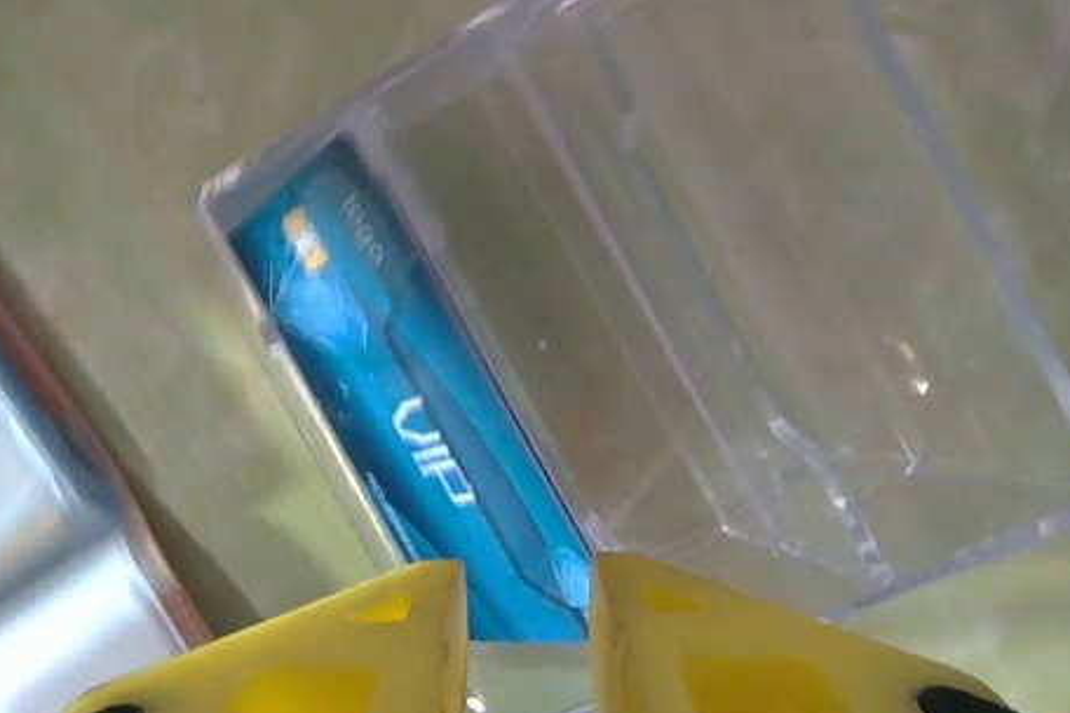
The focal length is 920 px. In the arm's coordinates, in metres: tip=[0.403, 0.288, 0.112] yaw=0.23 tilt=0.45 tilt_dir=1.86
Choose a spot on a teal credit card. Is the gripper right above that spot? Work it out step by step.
Teal credit card: pixel (423, 406)
Spot straight below the gripper: (536, 477)
Gap right in the image ≈ -0.019 m
Gap up in the image ≈ 0.010 m
Image right, in the arm's axes = (cos(yaw), sin(yaw)) = (cos(0.23), sin(0.23)) = (0.974, 0.228)
Image up, in the arm's axes = (-sin(yaw), cos(yaw)) = (-0.228, 0.974)
Move = gap right · image right + gap up · image up = -0.019 · (0.974, 0.228) + 0.010 · (-0.228, 0.974) = (-0.021, 0.005) m
Target = tip + move = (0.403, 0.288) + (-0.021, 0.005) = (0.382, 0.293) m
Distance to move = √((-0.021)² + 0.005²) = 0.022 m
Lined up (within 0.02 m)? 0.022 ≥ 0.02, so no
